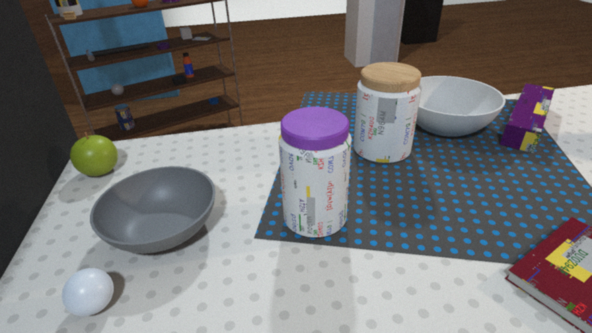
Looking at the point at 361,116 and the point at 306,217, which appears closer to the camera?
the point at 306,217

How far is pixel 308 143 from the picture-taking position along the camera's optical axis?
0.35m

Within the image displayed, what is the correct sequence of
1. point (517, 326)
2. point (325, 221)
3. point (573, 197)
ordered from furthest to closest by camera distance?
point (573, 197) > point (325, 221) > point (517, 326)

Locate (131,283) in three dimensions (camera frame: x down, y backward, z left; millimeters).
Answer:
(121, -378, 170)

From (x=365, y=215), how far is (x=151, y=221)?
0.26 m

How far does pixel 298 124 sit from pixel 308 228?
0.12 m

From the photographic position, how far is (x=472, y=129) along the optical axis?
554mm

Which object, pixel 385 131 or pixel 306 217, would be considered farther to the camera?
pixel 385 131

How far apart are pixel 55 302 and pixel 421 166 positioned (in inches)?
18.61

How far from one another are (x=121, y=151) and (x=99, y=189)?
0.10m

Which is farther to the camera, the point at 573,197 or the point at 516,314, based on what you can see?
the point at 573,197

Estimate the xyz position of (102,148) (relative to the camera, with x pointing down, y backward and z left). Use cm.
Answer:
(-2.5, -51.4, 27.1)

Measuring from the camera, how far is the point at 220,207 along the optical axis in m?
0.47

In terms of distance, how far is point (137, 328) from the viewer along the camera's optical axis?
1.105ft

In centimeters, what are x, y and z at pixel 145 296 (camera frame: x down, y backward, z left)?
(13.0, -36.5, 15.0)

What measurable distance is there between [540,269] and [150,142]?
565 mm

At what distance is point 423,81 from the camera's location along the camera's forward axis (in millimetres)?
654

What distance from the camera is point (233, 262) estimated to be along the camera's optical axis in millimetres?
397

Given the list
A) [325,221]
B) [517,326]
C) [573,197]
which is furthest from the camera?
[573,197]

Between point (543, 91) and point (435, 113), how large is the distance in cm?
25.2

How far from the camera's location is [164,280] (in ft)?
1.25

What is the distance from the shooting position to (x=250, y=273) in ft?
1.26

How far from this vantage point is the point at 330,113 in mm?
385
